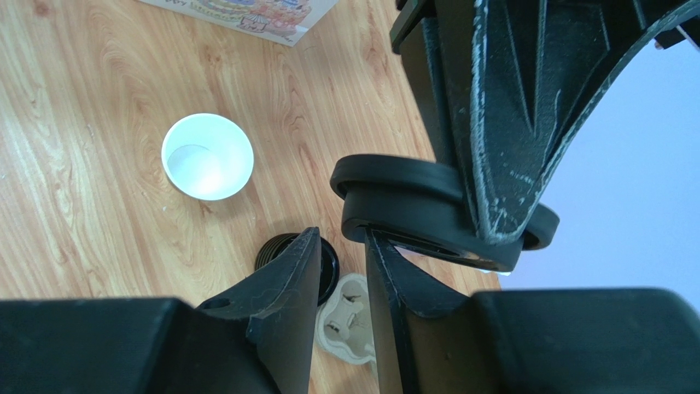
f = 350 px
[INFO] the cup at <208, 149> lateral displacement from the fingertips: Left: 17.0 cm
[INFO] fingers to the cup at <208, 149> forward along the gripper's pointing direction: 23.8 cm
